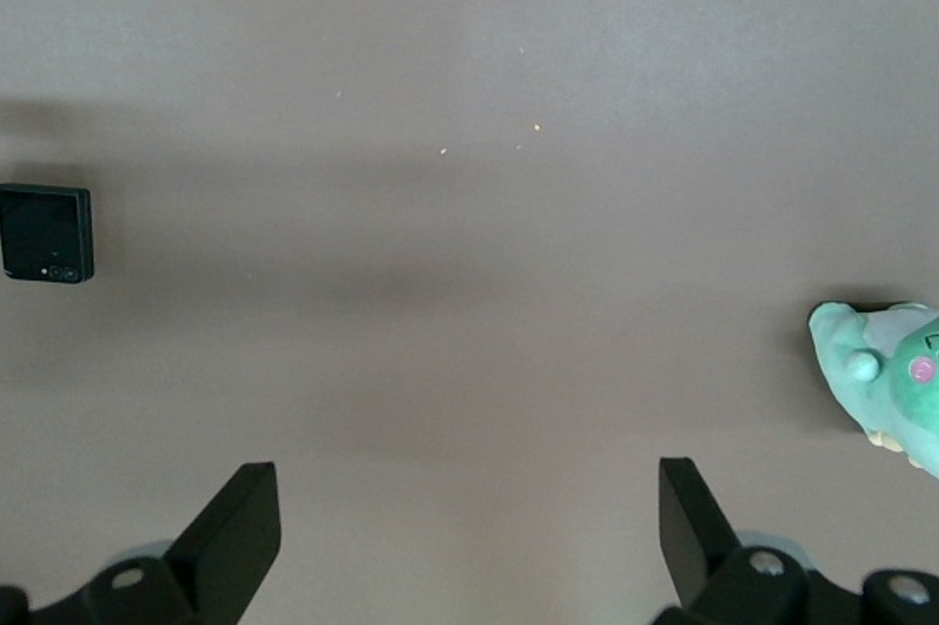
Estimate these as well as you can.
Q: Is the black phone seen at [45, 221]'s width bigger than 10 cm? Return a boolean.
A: False
